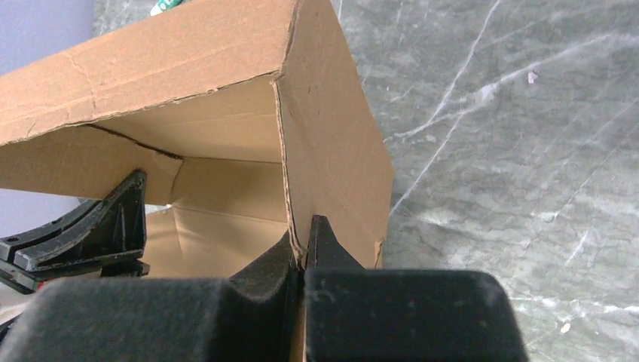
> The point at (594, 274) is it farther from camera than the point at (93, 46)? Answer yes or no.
Yes.
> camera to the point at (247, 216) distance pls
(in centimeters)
Somewhere near 32.9 cm.
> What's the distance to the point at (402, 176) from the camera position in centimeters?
Roughly 30.4 cm.
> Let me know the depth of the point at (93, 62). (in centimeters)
Somewhere near 15.9 cm.
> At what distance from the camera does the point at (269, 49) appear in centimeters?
10.7 cm from the camera.
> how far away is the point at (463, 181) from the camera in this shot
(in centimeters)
That's 27.4 cm.
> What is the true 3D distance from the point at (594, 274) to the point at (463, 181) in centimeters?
Just about 10.9 cm.
